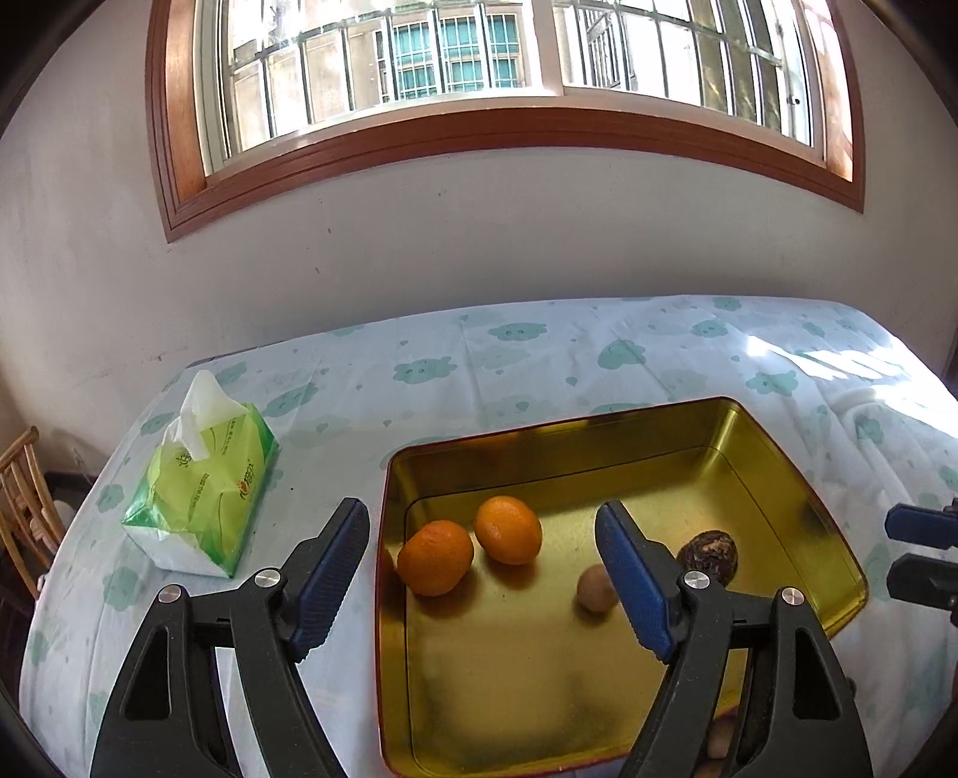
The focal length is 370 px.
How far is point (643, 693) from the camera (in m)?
0.124
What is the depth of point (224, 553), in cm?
18.6
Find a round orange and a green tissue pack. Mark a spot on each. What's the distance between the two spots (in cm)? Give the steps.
Round orange: at (507, 525), depth ≈ 18.4 cm
Green tissue pack: at (201, 487), depth ≈ 19.0 cm
Difference across the image ≈ 20.1 cm
Depth difference = 19.0 − 18.4 = 0.6 cm
Total distance = √(difference across the image² + depth difference²) = √(20.1² + 0.6²) = 20.1 cm
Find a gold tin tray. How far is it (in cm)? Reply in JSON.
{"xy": [497, 679], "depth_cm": 14.2}
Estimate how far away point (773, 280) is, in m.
0.550
